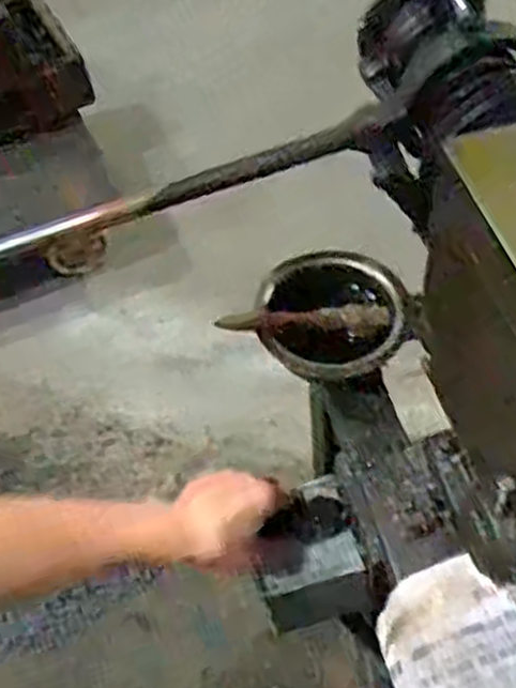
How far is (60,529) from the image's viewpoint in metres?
0.532

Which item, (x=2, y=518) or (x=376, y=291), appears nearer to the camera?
(x=2, y=518)

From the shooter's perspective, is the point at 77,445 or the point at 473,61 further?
the point at 77,445

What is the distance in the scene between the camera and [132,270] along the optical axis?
6.199 ft

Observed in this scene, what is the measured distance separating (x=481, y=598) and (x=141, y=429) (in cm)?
110.4

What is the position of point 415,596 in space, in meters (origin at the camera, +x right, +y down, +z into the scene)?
(0.117, 0.188, 0.631)

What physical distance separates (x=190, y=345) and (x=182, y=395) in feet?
0.358

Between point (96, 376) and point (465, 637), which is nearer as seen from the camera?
point (465, 637)

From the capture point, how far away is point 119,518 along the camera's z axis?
570mm

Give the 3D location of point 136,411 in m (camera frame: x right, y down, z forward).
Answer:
(-0.239, 0.132, 1.635)

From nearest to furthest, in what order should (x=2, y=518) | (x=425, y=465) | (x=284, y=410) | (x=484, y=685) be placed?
(x=2, y=518)
(x=484, y=685)
(x=425, y=465)
(x=284, y=410)

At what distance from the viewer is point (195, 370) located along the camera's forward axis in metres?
1.671

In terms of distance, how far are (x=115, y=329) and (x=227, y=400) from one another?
0.970 ft

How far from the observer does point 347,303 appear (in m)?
0.737

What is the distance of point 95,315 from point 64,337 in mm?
80

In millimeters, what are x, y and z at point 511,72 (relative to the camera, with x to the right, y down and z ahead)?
(193, -207, 627)

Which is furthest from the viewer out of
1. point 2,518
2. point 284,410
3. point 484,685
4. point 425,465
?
point 284,410

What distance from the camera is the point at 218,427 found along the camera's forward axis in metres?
1.609

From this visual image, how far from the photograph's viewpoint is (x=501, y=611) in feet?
1.915

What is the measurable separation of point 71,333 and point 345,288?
1.078m

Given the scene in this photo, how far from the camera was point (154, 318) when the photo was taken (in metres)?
1.740

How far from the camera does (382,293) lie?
0.734 metres

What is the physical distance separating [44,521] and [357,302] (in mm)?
340
